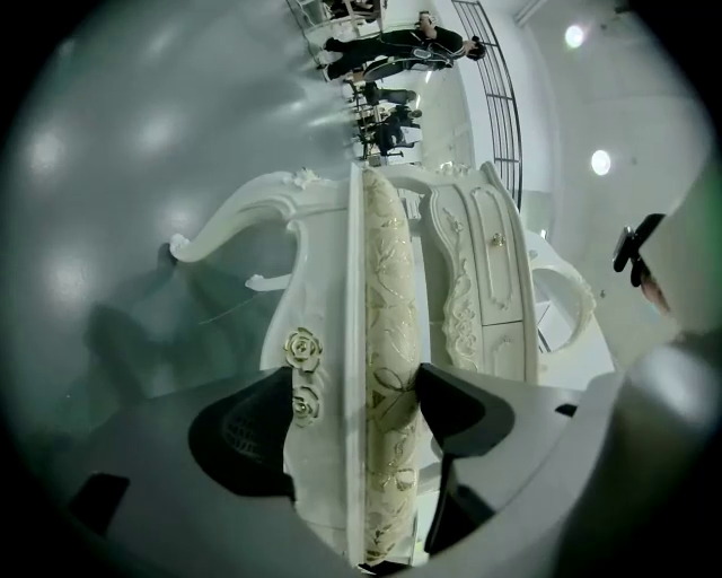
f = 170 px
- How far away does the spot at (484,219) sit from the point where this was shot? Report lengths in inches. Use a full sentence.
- The spot at (484,219) lies at roughly 14.4 in from the camera.
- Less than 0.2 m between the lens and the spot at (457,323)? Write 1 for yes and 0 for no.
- 0
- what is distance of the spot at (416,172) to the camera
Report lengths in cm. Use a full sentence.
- Along the camera's viewing axis, the spot at (416,172) is 44.6 cm out.
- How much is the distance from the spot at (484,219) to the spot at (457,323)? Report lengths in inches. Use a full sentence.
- The segment joining the spot at (484,219) and the spot at (457,323) has a length of 10.8 in.
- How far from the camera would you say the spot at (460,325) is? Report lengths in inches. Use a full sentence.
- In camera coordinates, the spot at (460,325) has a depth of 14.2 in.
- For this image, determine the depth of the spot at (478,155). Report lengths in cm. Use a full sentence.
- Seen from the camera, the spot at (478,155) lies at a depth of 266.1 cm.
